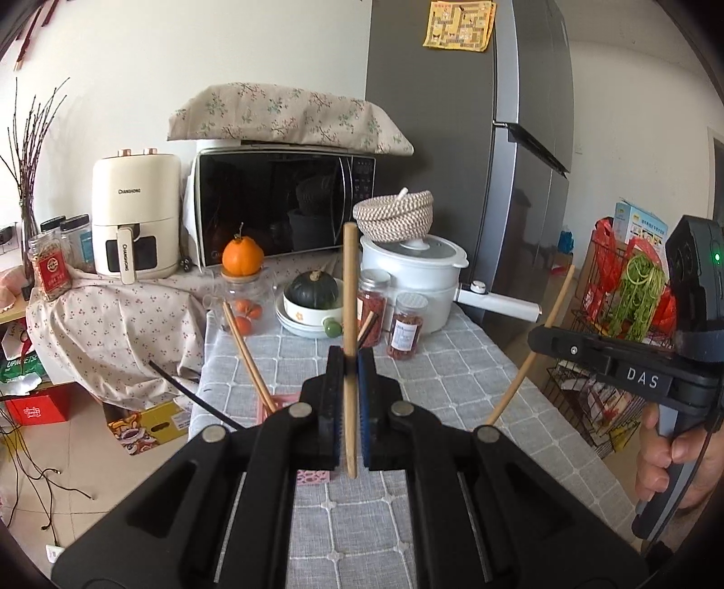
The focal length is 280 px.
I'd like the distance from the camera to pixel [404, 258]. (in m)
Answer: 0.506 m
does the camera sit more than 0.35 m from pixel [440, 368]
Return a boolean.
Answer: True
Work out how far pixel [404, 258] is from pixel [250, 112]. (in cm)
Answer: 42.0 cm
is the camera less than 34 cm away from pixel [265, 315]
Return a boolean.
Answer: False
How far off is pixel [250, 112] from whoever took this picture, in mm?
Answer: 449 mm
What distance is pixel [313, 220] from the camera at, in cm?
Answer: 67.2 cm
